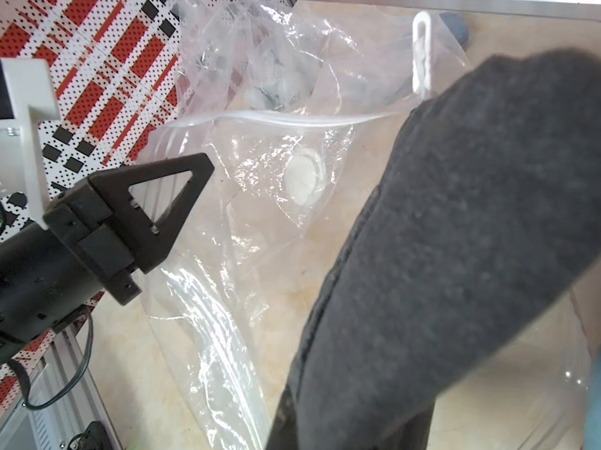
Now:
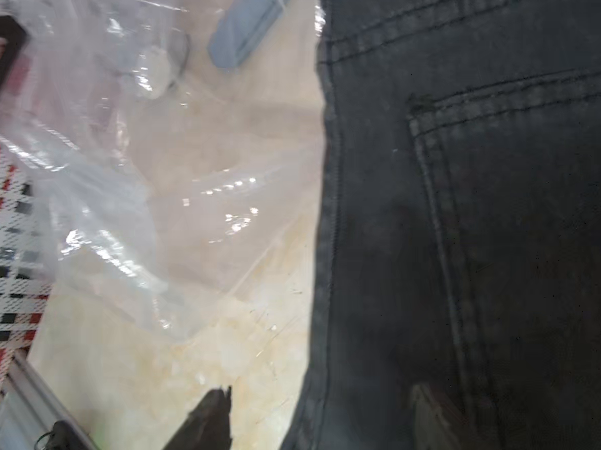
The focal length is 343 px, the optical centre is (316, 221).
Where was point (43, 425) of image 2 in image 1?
[79, 422]
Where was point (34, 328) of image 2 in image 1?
[88, 304]
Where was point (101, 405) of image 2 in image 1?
[145, 423]
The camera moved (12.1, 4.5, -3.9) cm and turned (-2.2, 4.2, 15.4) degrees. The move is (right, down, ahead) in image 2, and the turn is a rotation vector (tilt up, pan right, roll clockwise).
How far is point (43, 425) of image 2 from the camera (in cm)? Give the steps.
Match in image 1: (79, 422)
Lens distortion: small, but non-square pixels can throw off triangulation
Depth: about 54.8 cm
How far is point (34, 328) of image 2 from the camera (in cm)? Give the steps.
Match in image 1: (88, 304)
Lens distortion: small, but non-square pixels can throw off triangulation
Depth: about 66.8 cm
